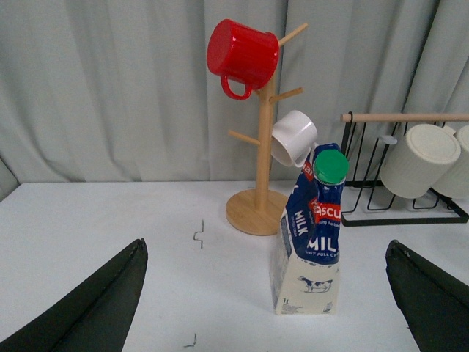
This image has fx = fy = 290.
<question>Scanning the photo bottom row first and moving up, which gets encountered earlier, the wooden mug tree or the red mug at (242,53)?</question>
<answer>The wooden mug tree</answer>
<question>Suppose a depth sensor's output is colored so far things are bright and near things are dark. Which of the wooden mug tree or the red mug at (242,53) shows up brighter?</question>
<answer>The wooden mug tree</answer>
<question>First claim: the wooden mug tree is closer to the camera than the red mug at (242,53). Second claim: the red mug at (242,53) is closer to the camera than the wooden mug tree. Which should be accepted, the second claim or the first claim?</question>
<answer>The second claim</answer>
